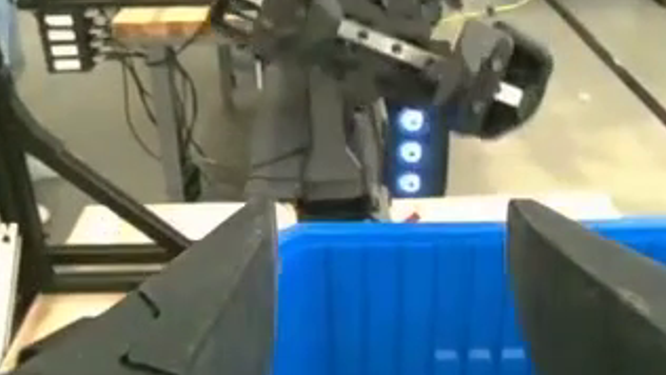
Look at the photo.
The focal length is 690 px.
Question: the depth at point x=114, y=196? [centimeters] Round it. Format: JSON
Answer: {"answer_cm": 80}

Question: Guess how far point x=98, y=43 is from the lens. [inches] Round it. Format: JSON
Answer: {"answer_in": 73}

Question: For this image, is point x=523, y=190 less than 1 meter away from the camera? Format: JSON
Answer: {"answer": false}

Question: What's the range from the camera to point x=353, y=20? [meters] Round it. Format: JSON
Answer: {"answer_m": 0.37}

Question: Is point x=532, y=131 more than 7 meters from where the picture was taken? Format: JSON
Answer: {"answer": false}

